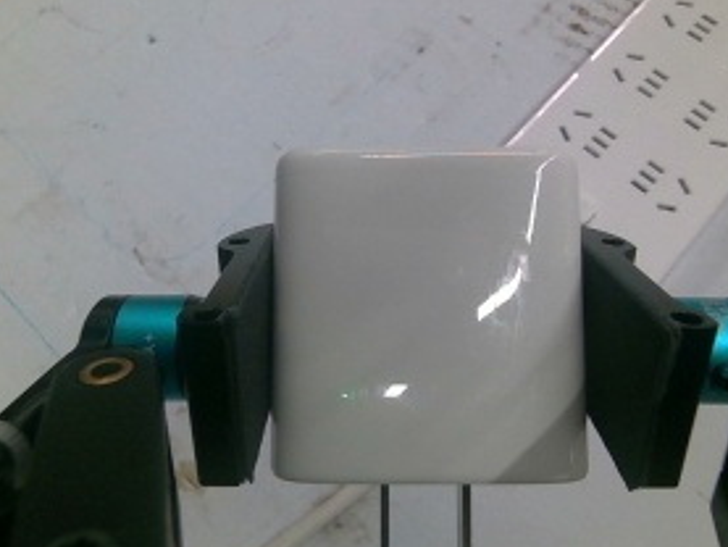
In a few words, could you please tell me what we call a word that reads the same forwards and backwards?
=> It's called a palindrome.
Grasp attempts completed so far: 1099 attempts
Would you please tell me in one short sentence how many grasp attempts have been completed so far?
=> So far, 1099 grasp attempts have been completed.
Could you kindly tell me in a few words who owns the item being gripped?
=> Sorry, the photo can't show that.
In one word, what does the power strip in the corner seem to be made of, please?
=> Plastic
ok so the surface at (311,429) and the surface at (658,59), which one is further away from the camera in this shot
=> surface at (658,59)
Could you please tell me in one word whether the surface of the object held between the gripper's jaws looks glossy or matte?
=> Glossy
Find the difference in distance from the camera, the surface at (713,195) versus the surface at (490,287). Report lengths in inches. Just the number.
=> 6.0
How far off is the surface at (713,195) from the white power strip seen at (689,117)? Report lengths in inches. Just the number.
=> 1.5
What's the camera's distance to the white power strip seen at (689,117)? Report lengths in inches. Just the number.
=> 10.0
